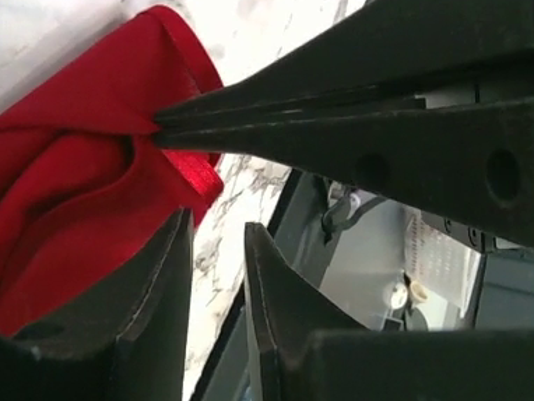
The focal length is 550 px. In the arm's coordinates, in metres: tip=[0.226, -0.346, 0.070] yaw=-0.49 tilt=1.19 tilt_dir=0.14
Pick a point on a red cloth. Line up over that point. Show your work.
Red cloth: at (62, 186)
Spot straight below the gripper: (105, 209)
Error right in the image ≈ -0.015 m
Error up in the image ≈ 0.011 m
Image right, in the arm's axes = (cos(yaw), sin(yaw)) = (cos(-0.49), sin(-0.49)) = (0.882, -0.471)
Image up, in the arm's axes = (-sin(yaw), cos(yaw)) = (0.471, 0.882)
Move = error right * image right + error up * image up = -0.015 * (0.882, -0.471) + 0.011 * (0.471, 0.882) = (-0.008, 0.017) m
New position = tip + move = (0.226, -0.346) + (-0.008, 0.017) = (0.218, -0.329) m
Distance to move = sqrt((-0.008)^2 + 0.017^2) = 0.019 m
Lined up to begin with (within 0.02 m)? 0.019 < 0.02, so yes
